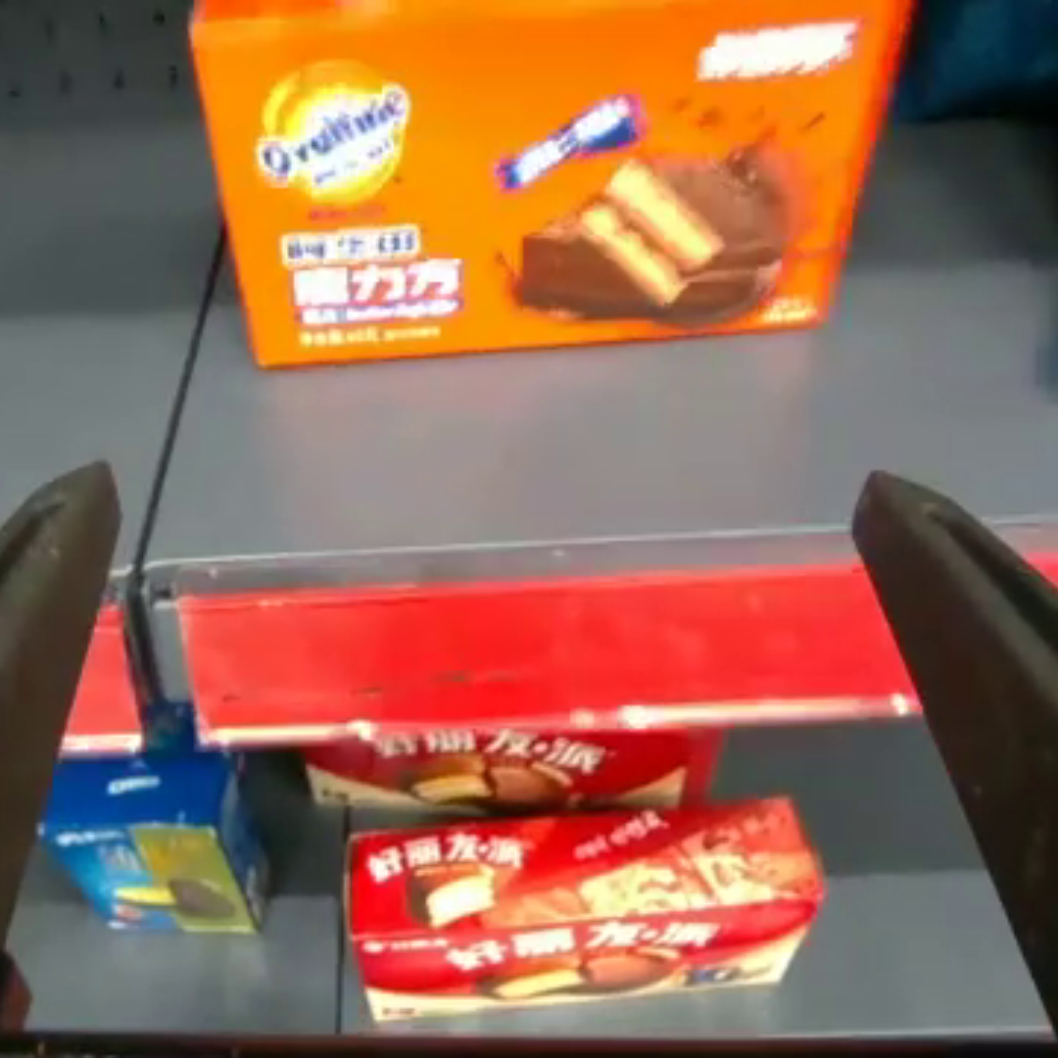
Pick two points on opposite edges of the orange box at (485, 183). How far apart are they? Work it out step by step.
Actual size ≈ 18.7 cm
Opposite edges: (221, 183), (859, 183)
Size in pixels = 859 − 221 = 638 px
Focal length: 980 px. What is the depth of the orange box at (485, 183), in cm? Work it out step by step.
Distance from the camera = focal length × actual size / size in pixels = 980 × 18.7 / 638 = 28.7 cm
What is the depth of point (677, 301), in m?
0.32
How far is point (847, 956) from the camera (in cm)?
56.7
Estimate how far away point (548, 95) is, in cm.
27.1
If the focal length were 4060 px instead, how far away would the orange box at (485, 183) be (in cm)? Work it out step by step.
Distance from the camera = focal length × actual size / size in pixels = 4060 × 18.7 / 638 = 119.0 cm
